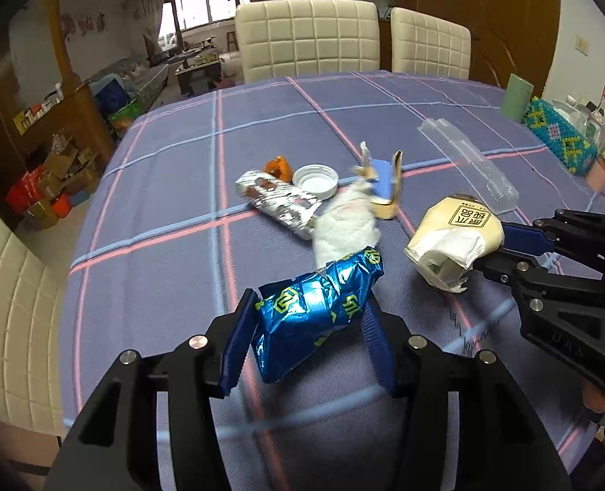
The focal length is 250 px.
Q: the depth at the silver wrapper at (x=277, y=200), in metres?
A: Around 0.179 m
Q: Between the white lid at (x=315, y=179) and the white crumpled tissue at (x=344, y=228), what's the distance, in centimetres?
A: Around 8.3 cm
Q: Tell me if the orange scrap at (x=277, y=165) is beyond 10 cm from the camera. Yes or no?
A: Yes
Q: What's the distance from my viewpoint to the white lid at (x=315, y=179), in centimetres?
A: Around 22.1 cm
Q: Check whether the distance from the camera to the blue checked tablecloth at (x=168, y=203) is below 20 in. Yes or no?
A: Yes
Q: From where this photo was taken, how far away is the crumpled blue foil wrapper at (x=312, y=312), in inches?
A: Around 4.0 in
